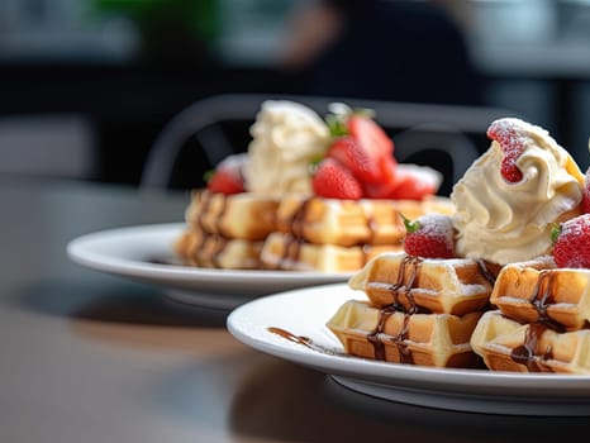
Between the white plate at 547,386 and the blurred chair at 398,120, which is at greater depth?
blurred chair

